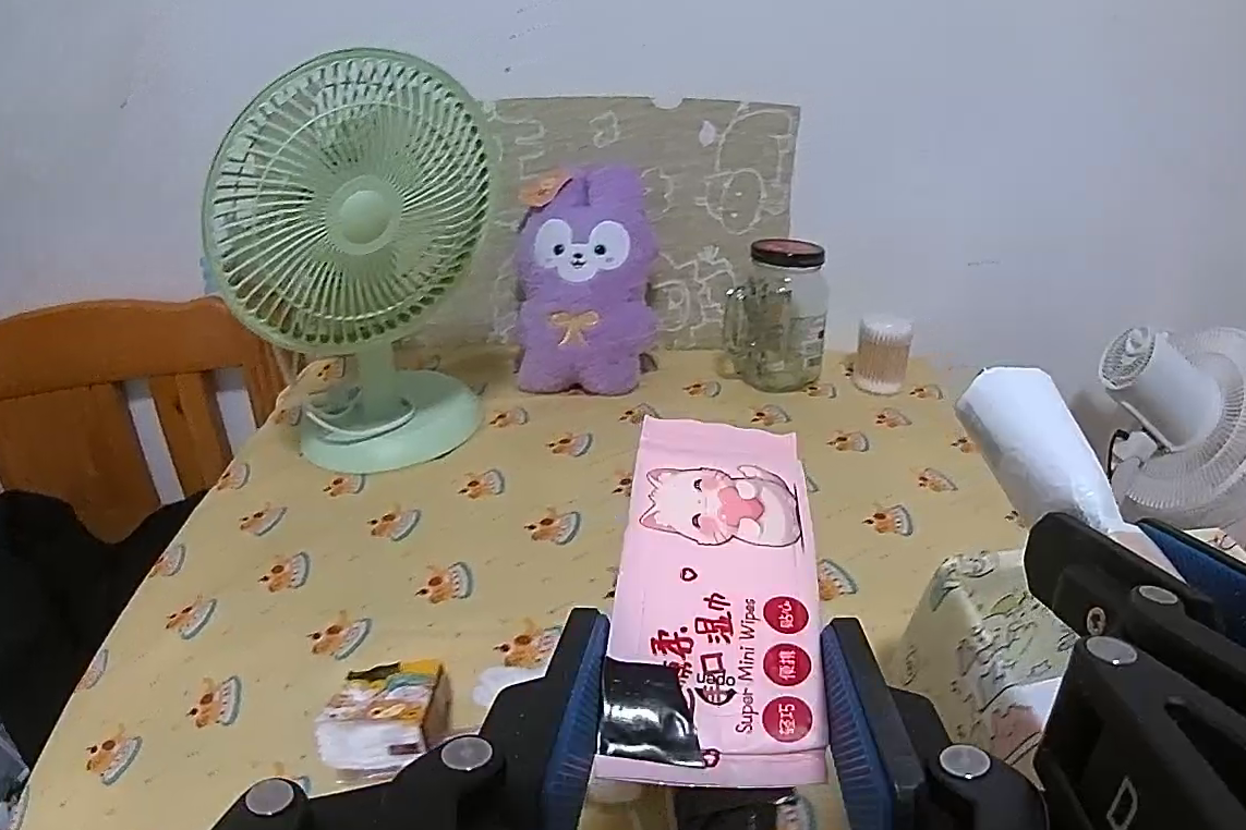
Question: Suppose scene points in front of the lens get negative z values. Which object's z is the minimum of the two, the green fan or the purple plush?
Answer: the purple plush

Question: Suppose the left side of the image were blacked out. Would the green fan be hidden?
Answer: yes

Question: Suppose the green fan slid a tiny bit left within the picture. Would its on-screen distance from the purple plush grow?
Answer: yes

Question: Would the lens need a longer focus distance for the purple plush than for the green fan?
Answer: yes

